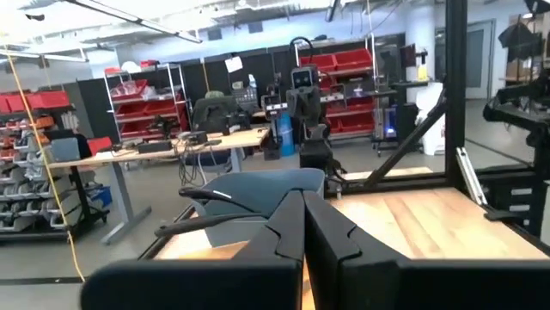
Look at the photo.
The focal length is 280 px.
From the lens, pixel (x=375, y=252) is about 61 millimetres away.
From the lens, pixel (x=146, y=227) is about 2617 millimetres away.
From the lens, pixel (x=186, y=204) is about 3055 millimetres away.
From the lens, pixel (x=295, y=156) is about 3693 millimetres away.
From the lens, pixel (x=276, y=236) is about 69 millimetres away.
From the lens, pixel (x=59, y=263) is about 2189 millimetres away.
